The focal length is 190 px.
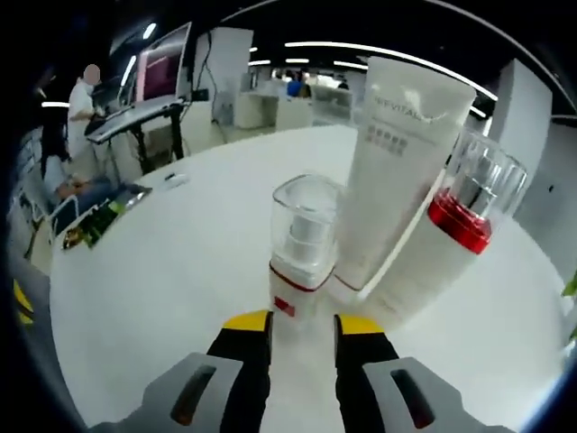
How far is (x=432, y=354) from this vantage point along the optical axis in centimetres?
12.3

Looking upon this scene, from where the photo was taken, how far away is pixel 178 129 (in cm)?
52.7

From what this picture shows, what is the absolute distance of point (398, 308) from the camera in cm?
10.2

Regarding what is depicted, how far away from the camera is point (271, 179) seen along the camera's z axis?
327 millimetres

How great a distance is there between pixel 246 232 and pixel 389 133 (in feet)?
0.612

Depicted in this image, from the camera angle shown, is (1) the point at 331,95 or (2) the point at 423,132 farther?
(1) the point at 331,95

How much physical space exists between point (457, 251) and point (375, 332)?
0.181 feet

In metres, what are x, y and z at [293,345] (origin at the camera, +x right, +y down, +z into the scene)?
(-0.006, 0.097, 0.132)

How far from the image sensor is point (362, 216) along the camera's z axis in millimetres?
109

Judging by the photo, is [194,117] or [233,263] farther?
[194,117]

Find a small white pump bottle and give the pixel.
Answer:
(302, 244)

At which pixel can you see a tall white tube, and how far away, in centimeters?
(397,153), 8.0 centimeters

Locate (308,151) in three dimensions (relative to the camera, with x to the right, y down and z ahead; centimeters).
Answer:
(2.1, -19.3, 46.7)

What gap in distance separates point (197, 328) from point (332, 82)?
203.00 inches

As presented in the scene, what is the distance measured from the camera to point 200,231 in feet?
0.695

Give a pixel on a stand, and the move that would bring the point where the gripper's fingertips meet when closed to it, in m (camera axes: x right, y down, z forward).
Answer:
(176, 133), offset (-0.467, -0.396, 0.401)

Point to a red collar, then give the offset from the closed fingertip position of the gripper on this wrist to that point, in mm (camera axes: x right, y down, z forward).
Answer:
(464, 212), offset (63, -61, -65)

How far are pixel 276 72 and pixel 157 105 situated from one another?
464.2cm

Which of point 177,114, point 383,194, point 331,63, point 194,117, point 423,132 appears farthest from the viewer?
point 331,63

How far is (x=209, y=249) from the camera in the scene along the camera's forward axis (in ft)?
0.637

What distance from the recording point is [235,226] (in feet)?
0.742
